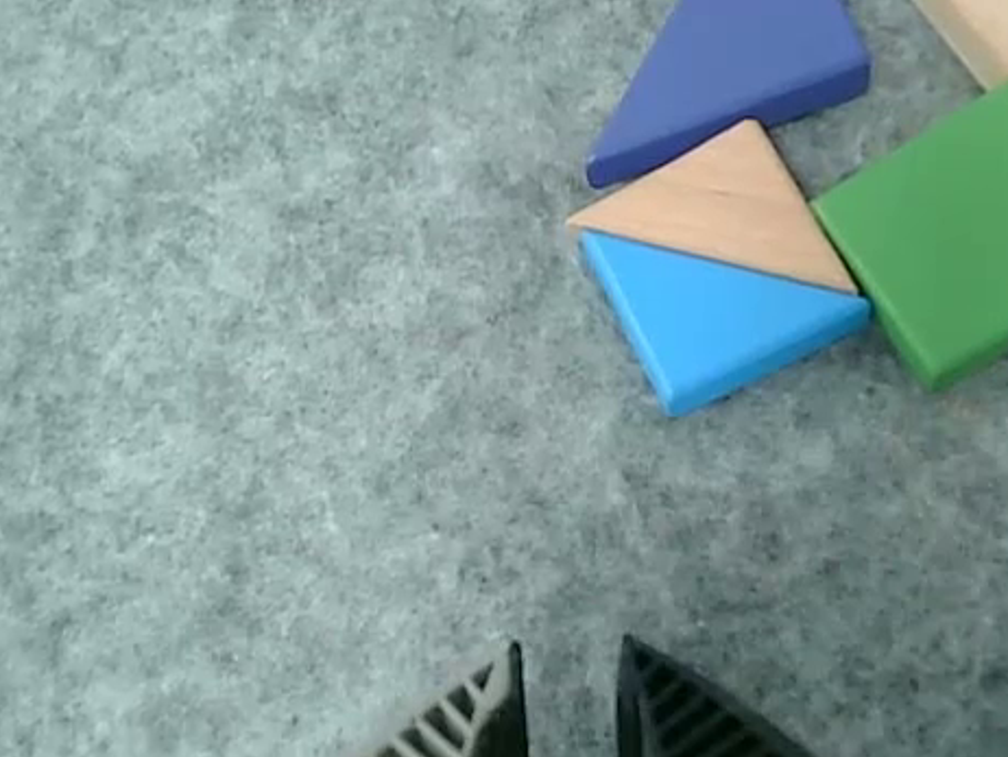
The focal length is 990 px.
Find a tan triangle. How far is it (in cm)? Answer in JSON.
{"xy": [725, 203], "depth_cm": 15.4}
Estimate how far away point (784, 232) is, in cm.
15.2
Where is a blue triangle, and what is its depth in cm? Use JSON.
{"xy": [712, 326], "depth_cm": 15.0}
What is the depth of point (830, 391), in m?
0.154
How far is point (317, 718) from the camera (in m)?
0.157
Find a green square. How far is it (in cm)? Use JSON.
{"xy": [978, 236], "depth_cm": 14.5}
